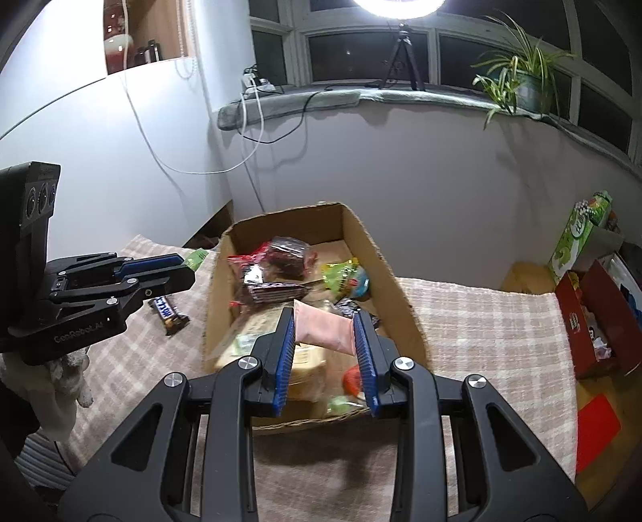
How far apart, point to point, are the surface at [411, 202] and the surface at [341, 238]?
34.3 cm
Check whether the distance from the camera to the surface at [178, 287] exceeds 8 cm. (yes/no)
yes
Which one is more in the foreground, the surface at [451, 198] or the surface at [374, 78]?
the surface at [451, 198]
